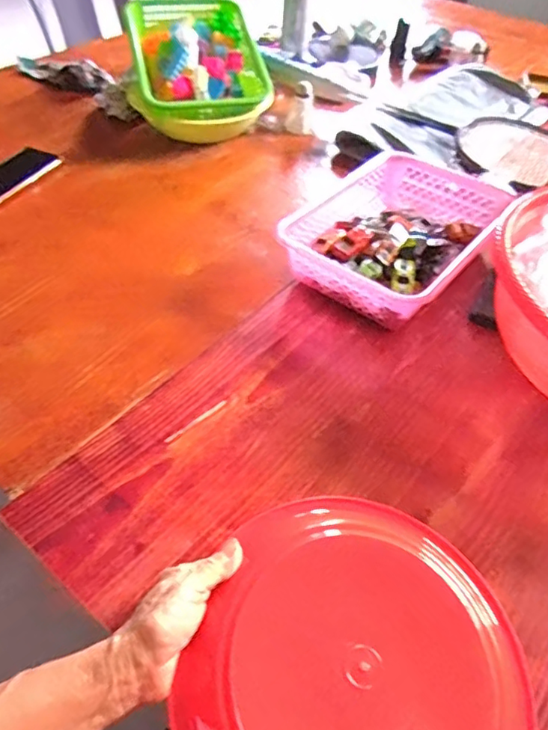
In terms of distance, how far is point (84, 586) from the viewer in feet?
1.48

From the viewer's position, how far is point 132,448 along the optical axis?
54.7 cm

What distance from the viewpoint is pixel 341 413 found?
1.909 ft

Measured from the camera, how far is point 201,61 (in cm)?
96.5

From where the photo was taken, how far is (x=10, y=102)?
1.08m

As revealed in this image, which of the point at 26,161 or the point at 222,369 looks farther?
the point at 26,161

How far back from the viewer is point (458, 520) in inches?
19.79

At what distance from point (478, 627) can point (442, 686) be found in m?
0.05

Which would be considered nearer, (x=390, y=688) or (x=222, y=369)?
(x=390, y=688)

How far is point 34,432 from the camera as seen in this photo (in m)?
0.56

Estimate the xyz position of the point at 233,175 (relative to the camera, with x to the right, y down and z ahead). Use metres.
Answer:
(-0.067, -0.319, 0.918)

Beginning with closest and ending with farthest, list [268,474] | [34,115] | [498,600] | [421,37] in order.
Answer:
1. [498,600]
2. [268,474]
3. [34,115]
4. [421,37]

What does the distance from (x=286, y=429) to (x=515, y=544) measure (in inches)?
9.32

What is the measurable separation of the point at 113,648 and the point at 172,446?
0.22 m

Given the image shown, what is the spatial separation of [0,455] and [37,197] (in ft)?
1.60

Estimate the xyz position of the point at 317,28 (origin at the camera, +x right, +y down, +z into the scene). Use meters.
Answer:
(0.109, -0.854, 1.381)

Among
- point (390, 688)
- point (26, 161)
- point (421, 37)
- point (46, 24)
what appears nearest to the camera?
point (390, 688)

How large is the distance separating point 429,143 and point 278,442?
697 mm

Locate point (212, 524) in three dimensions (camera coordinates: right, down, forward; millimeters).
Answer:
(-55, 145, 494)

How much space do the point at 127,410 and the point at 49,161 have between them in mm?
545

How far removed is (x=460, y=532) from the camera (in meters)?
0.49

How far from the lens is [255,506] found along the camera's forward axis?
20.00 inches

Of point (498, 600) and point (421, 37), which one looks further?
point (421, 37)
